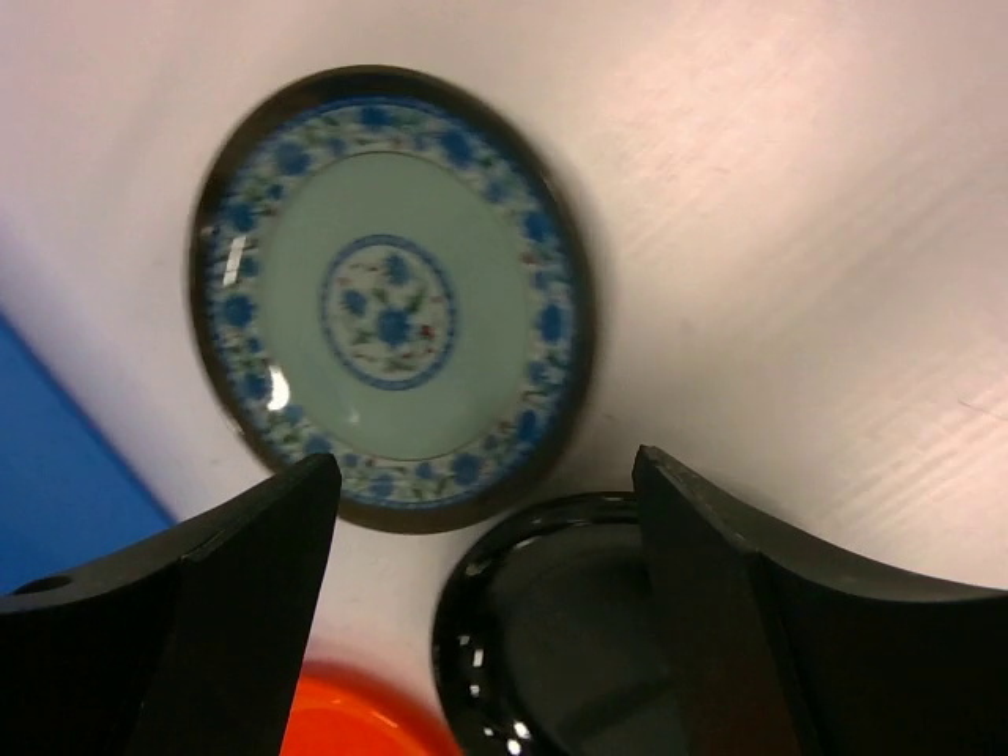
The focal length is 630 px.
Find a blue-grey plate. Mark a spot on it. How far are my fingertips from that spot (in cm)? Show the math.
Where the fingertips would meet: at (485, 463), depth ≈ 14.9 cm
Blue-grey plate: at (389, 295), depth ≈ 21.2 cm
Forward = object depth − fingertip depth = 21.2 − 14.9 = 6.3 cm
Right of the fingertips ≈ -3.5 cm
Down from the fingertips ≈ -4.9 cm
Straight-line distance = √(forward² + right² + down²) = √(6.3² + (-3.5)² + (-4.9)²) = 8.7 cm
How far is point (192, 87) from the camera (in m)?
0.22
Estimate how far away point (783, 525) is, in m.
0.09
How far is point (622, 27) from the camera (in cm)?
17.1
